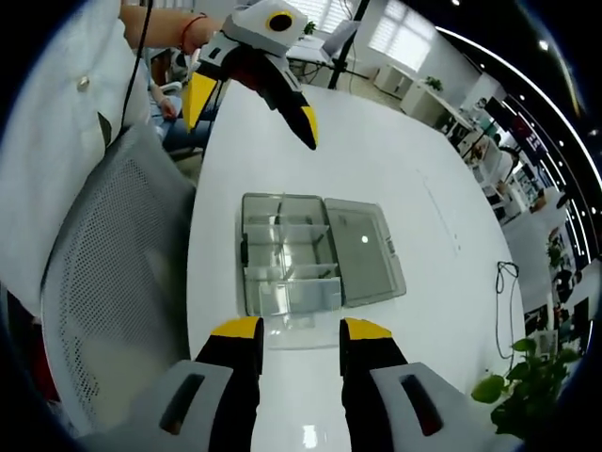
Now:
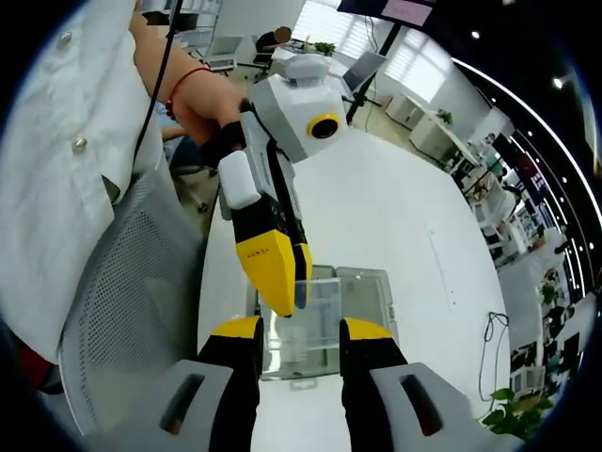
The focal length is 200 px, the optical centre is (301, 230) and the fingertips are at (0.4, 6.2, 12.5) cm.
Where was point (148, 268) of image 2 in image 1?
[137, 214]
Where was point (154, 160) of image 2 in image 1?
[143, 116]
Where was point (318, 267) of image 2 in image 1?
[304, 198]
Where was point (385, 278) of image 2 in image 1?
[379, 212]
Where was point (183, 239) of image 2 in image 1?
[173, 190]
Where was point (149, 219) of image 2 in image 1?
[137, 167]
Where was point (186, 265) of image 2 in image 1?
[175, 214]
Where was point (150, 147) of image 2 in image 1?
[139, 102]
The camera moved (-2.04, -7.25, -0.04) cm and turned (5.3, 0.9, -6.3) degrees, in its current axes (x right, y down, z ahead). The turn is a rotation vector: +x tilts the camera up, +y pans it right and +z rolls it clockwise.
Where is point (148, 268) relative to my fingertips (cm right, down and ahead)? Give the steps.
In image 1: (137, 214)
Lens distortion: too large to triangulate
Depth ≈ 18.5 cm
Right of the camera ≈ -18.5 cm
Down from the camera ≈ 4.6 cm
From the fingertips = (right, down, depth) - fingertips = (-18.5, 4.6, 18.5) - (0.4, 6.2, 12.5) = (-18.9, -1.6, 6.0) cm
Between the fingers? no
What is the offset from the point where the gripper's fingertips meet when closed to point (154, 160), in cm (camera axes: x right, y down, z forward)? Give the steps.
In image 1: (143, 116)
Lens distortion: too large to triangulate
Depth ≈ 17.6 cm
Right of the camera ≈ -17.2 cm
Down from the camera ≈ -8.2 cm
From the fingertips = (right, down, depth) - fingertips = (-17.2, -8.2, 17.6) - (0.4, 6.2, 12.5) = (-17.6, -14.4, 5.1) cm
Between the fingers? no
